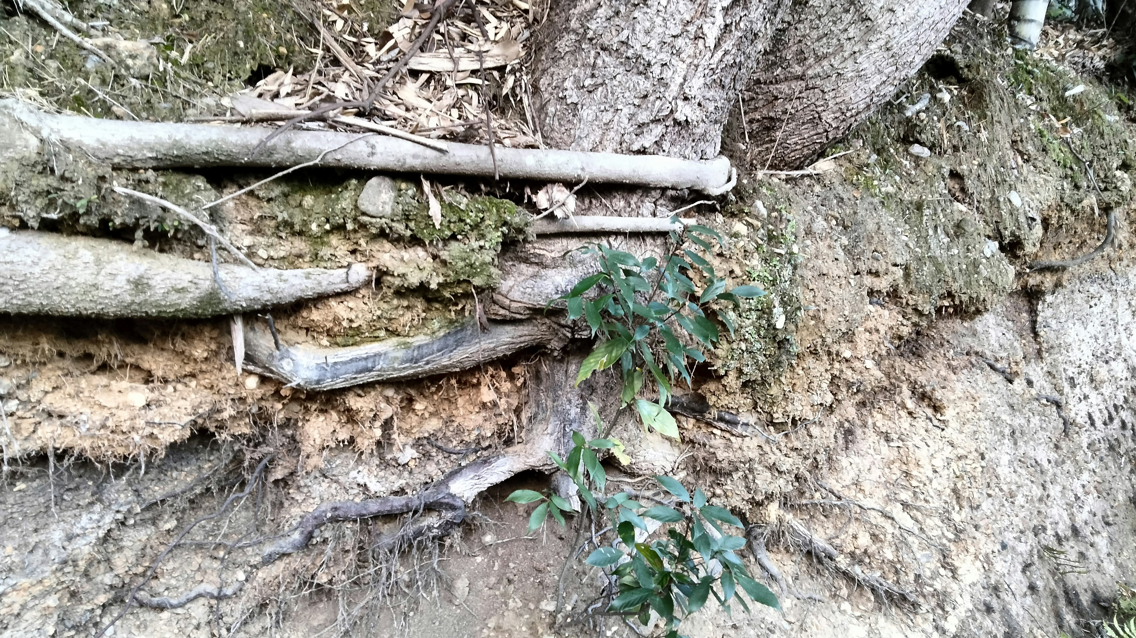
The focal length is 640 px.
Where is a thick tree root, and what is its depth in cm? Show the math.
Position in the image: (394, 354)
Edges: (247, 365), (565, 338)
Size in the image = sqrt((565 - 247)**2 + (365 - 338)**2) = 319 px
Actual size ~ 51.6 cm
Distance = focal length * actual size / size in the image = 640 * 51.6 / 319 = 103.5 cm
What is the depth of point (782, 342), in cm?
124.2
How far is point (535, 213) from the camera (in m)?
1.058
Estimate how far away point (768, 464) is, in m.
1.303
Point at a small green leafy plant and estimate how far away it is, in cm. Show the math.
Position in the image: (654, 315)
Edges: (623, 404), (700, 226)
Size in the image = sqrt((700 - 623)**2 + (404 - 226)**2) = 194 px
Actual size ~ 30.0 cm
Distance = focal length * actual size / size in the image = 640 * 30.0 / 194 = 99.0 cm
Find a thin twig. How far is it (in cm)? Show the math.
Position in the image: (190, 217)
Edges: (111, 187), (258, 266)
Size in the image = sqrt((258 - 111)**2 + (266 - 187)**2) = 167 px
Actual size ~ 22.5 cm
Distance = focal length * actual size / size in the image = 640 * 22.5 / 167 = 86.2 cm
